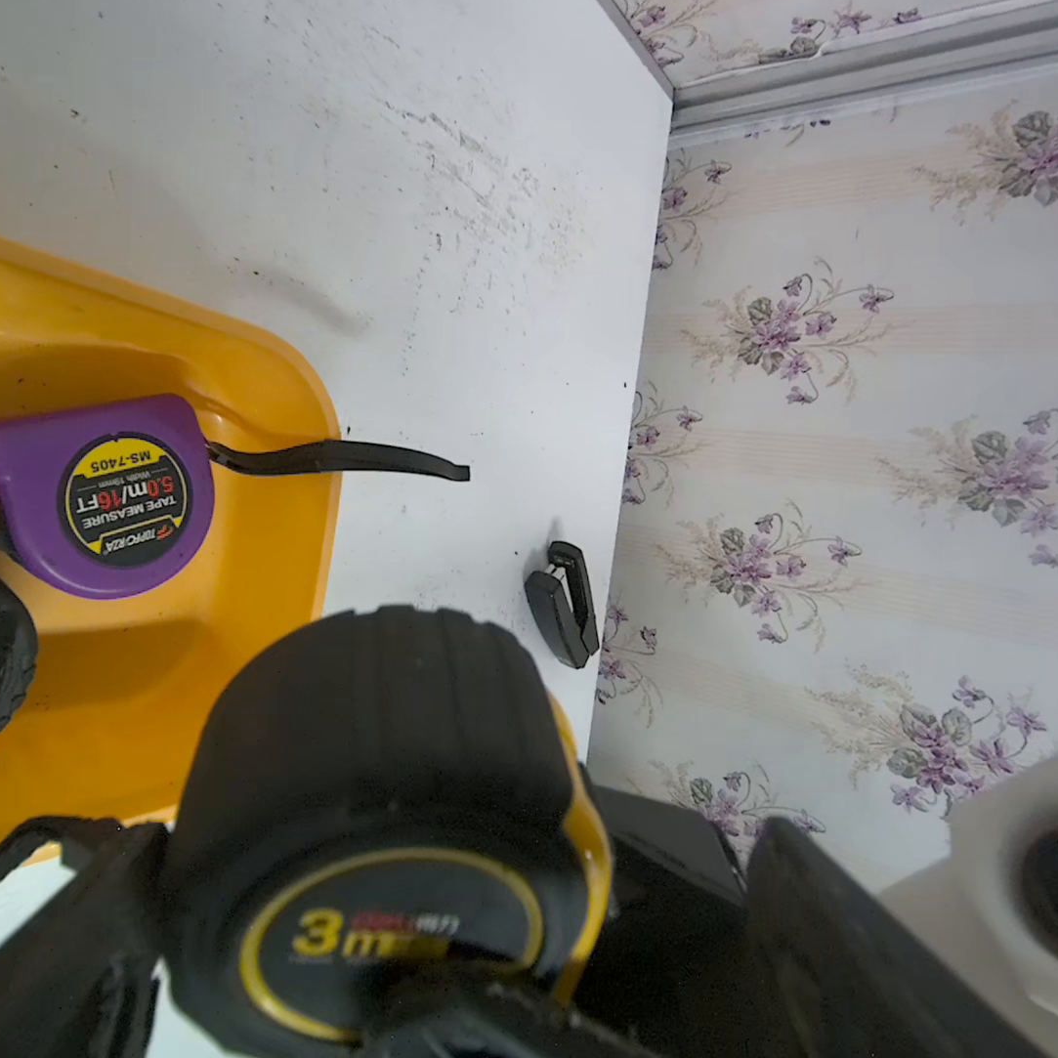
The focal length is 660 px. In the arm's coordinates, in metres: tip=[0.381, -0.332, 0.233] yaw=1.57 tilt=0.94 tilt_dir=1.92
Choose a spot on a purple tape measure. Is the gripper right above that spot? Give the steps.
Purple tape measure: pixel (101, 481)
Spot straight below the gripper: (3, 581)
Error right in the image ~ 0.032 m
Error up in the image ~ 0.025 m
Image right, in the arm's axes = (cos(yaw), sin(yaw)) = (cos(1.57), sin(1.57)) = (0.001, 1.000)
Image up, in the arm's axes = (-sin(yaw), cos(yaw)) = (-1.000, 0.001)
Move = error right * image right + error up * image up = 0.032 * (0.001, 1.000) + 0.025 * (-1.000, 0.001) = (-0.025, 0.032) m
Goal = tip + move = (0.381, -0.332) + (-0.025, 0.032) = (0.356, -0.300) m
Length of the move = sqrt((-0.025)**2 + 0.032**2) = 0.041 m
Lined up (within 0.02 m)? 0.041 >= 0.02, so no
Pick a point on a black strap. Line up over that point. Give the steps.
Black strap: pixel (322, 456)
Spot straight below the gripper: (3, 581)
Error right in the image ~ 0.102 m
Error up in the image ~ 0.028 m
Image right, in the arm's axes = (cos(yaw), sin(yaw)) = (cos(1.57), sin(1.57)) = (0.001, 1.000)
Image up, in the arm's axes = (-sin(yaw), cos(yaw)) = (-1.000, 0.001)
Move = error right * image right + error up * image up = 0.102 * (0.001, 1.000) + 0.028 * (-1.000, 0.001) = (-0.028, 0.102) m
Goal = tip + move = (0.381, -0.332) + (-0.028, 0.102) = (0.353, -0.230) m
Length of the move = sqrt((-0.028)**2 + 0.102**2) = 0.106 m
Lined up before the move (within 0.02 m)? 0.106 >= 0.02, so no
